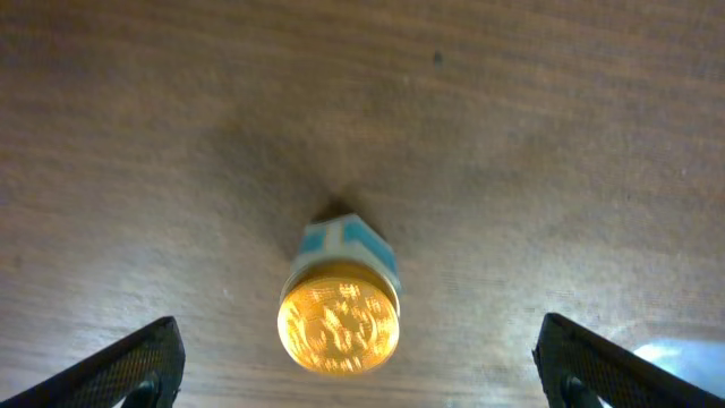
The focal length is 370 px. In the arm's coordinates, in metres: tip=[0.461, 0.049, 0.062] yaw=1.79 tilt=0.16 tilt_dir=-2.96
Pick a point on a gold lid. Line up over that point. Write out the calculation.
Gold lid: pixel (338, 328)
Going straight down, the gripper lands at: (361, 291)
Error right in the image ~ -0.008 m
Error up in the image ~ -0.013 m
Image right, in the arm's axes = (cos(yaw), sin(yaw)) = (cos(1.79), sin(1.79)) = (-0.217, 0.976)
Image up, in the arm's axes = (-sin(yaw), cos(yaw)) = (-0.976, -0.217)
Move = error right * image right + error up * image up = -0.008 * (-0.217, 0.976) + (-0.013) * (-0.976, -0.217) = (0.014, -0.005) m
Target = tip + move = (0.461, 0.049) + (0.014, -0.005) = (0.475, 0.044) m
Length of the move = sqrt(0.014**2 + (-0.005)**2) = 0.015 m
Lined up to begin with (within 0.02 m)? 0.015 < 0.02, so yes
